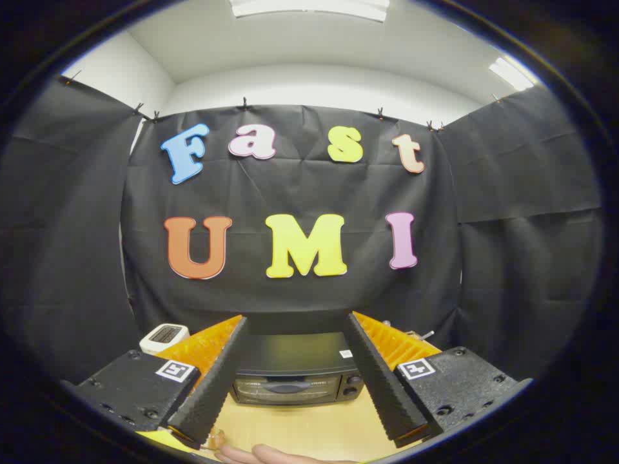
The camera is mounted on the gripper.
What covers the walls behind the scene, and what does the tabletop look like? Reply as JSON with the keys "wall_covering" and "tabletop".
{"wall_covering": "black fabric or sheeting", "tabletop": "light wood-coloured"}
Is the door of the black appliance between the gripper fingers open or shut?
The appliance's door is shut.
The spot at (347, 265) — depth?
About 34 inches.
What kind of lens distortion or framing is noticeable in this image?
The image has a wide fisheye look, with dark, rounded edges around the view.
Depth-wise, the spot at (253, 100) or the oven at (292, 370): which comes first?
The oven at (292, 370) is closest.
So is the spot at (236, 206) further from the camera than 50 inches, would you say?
No
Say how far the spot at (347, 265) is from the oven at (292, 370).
That's roughly 22 inches.
